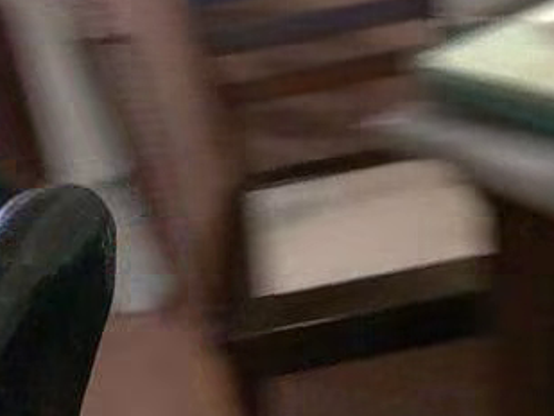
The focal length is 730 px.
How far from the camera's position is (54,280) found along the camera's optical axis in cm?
7.8

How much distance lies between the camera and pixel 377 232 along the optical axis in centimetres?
84.8

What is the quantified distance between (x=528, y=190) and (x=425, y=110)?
3.36 inches

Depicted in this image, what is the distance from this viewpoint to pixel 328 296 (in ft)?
2.567

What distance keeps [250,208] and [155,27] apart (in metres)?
0.305

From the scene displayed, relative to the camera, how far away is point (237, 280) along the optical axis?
32.44 inches

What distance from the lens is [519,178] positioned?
0.331 metres

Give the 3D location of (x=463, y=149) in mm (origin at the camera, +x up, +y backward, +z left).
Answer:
(29, -356, -92)

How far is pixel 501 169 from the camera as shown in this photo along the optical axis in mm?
338

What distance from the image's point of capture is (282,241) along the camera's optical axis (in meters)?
0.870

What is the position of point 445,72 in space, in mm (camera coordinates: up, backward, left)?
(72, -383, -90)

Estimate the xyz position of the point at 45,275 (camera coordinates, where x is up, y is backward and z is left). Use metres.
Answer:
(-0.007, -0.077, 0.024)

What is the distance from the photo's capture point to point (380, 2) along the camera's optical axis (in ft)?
3.195

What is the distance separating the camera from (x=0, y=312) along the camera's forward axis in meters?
0.070
